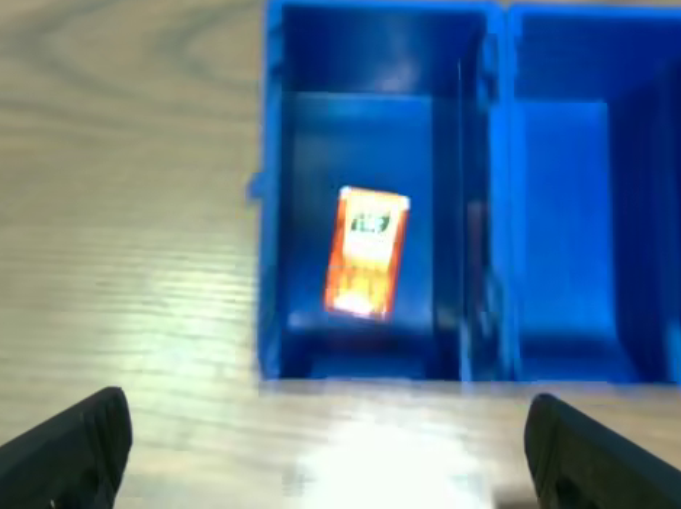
1. Suppose a robot must pull the blue three-compartment tray at (575, 126), not push it, so it ends up further off-centre in the image. Which side of the blue three-compartment tray at (575, 126) should the gripper hold, left or right?
a) right
b) left
a
2. Would a person facing the camera need to reach to their right to get the blue three-compartment tray at (575, 126)?
a) yes
b) no
b
